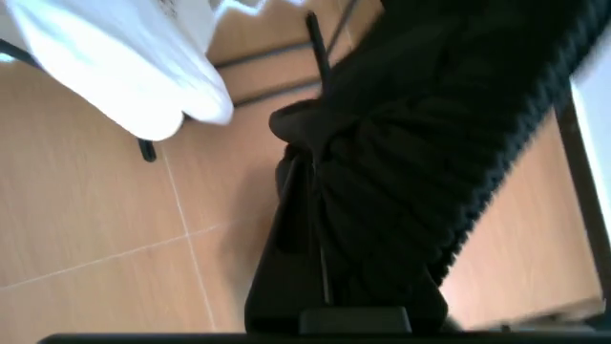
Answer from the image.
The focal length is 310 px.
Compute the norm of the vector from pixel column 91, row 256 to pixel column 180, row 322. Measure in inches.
About 16.5 inches apart.

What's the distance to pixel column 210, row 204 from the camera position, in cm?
It's roughly 122.1 centimeters from the lens.

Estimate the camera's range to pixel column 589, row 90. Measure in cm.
123.8 centimeters, roughly.

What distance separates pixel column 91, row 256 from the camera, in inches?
45.6 inches or so.

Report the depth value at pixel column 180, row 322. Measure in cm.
118.3 centimeters from the camera.

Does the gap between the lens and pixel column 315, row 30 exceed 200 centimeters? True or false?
false

